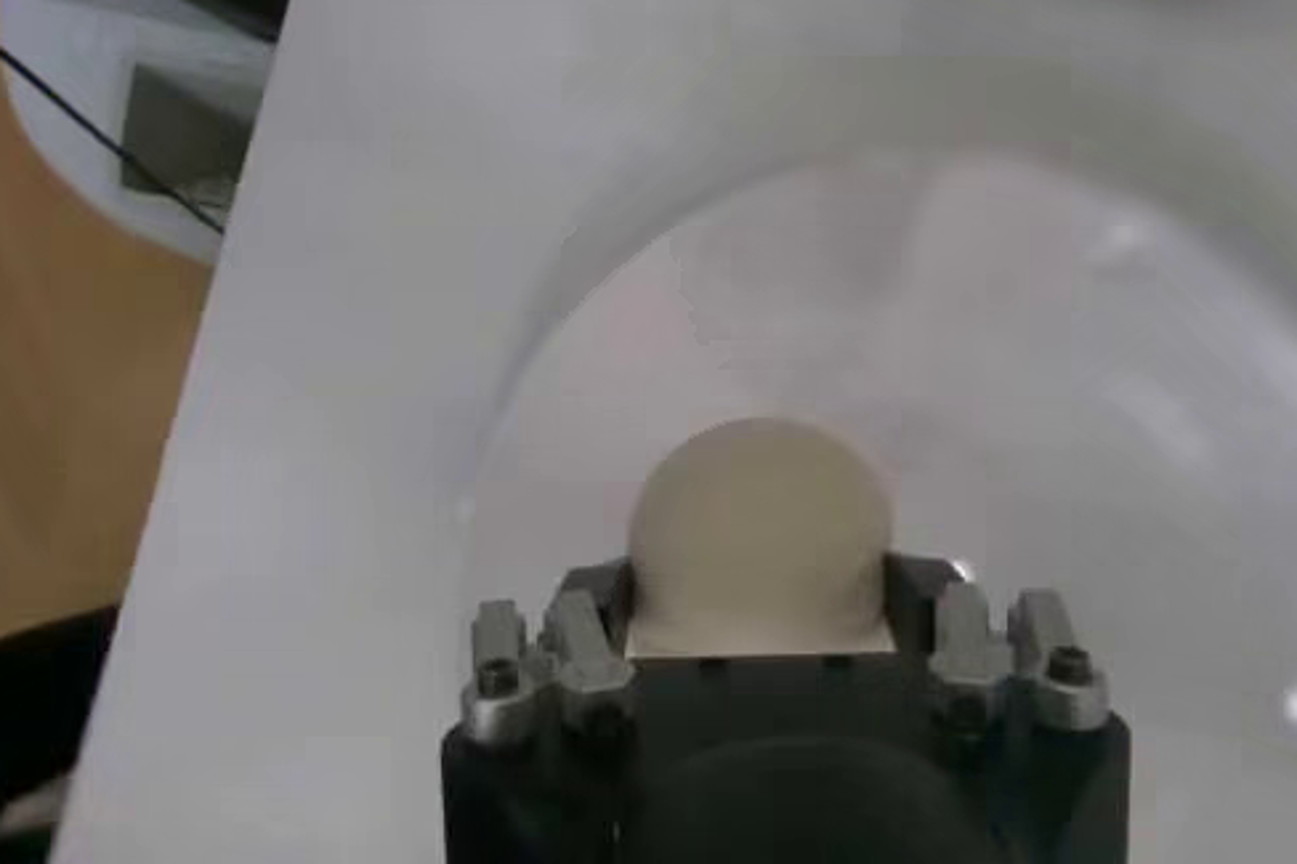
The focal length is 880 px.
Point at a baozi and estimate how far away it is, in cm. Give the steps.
Pixel: (758, 527)
Edges: (628, 538), (891, 538)
Size in the image = 891 - 628 = 263 px
True size ≈ 7.0 cm
Distance from the camera = focal length * true size / size in the image = 880 * 7.0 / 263 = 23.4 cm
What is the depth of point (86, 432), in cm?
108.4
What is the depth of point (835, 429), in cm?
30.2
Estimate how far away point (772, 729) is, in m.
0.144
